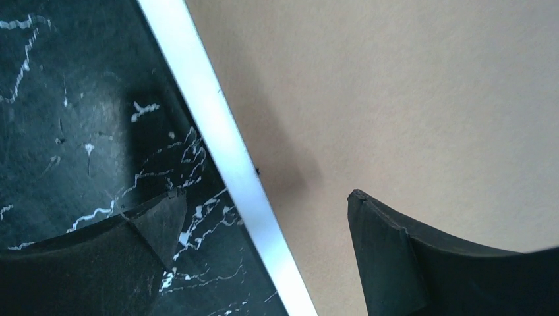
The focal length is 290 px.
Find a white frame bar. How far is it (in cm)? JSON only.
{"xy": [165, 12], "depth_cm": 14.5}
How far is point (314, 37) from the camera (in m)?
0.164
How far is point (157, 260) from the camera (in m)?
0.113
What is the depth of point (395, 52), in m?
0.180
